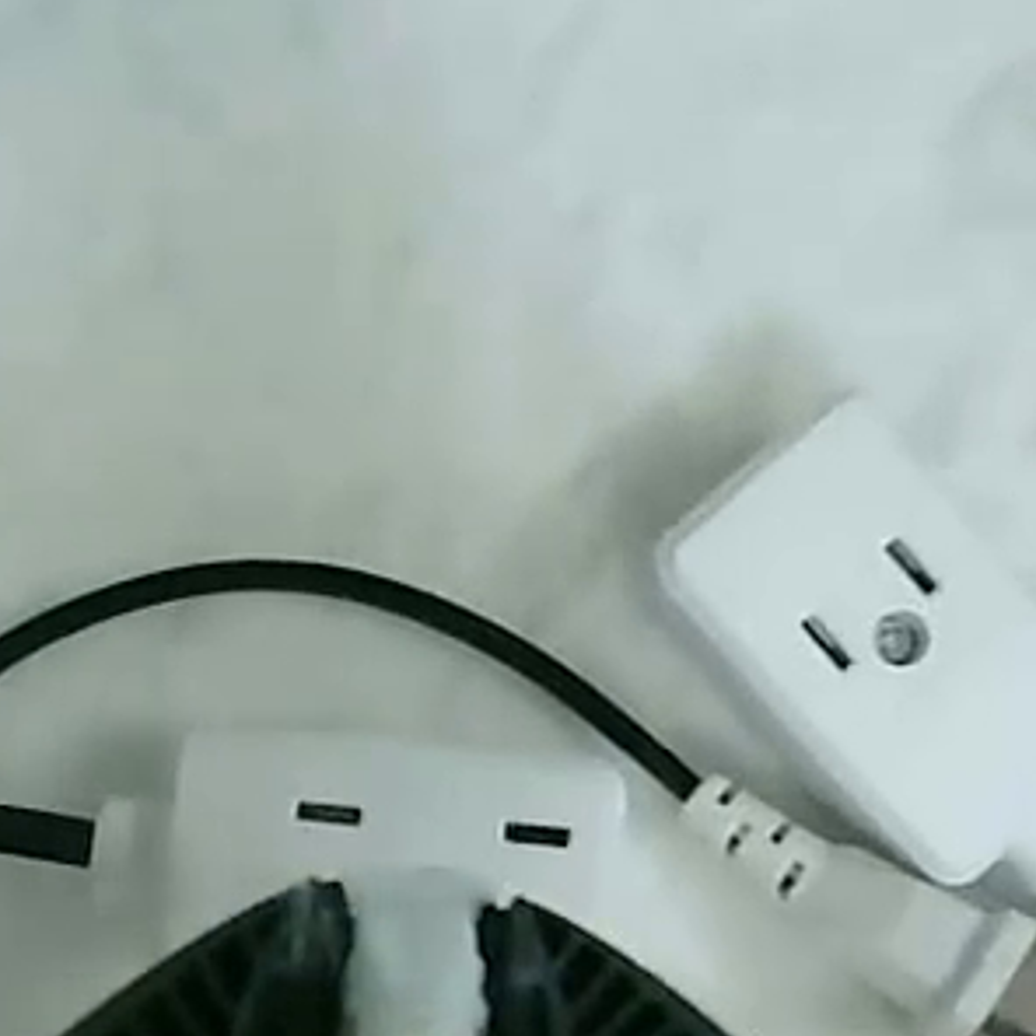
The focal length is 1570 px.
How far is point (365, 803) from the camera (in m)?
0.178
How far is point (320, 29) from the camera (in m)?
0.190
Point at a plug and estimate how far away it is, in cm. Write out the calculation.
Pixel: (932, 698)
Endpoints: (801, 767), (1014, 580)
Size in pixels = √((1014 − 801)² + (767 − 580)²) = 283 px
True size ≈ 3.0 cm
Depth = focal length × true size / size in pixels = 1570 × 3.0 / 283 = 16.6 cm
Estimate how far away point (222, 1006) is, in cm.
11.9
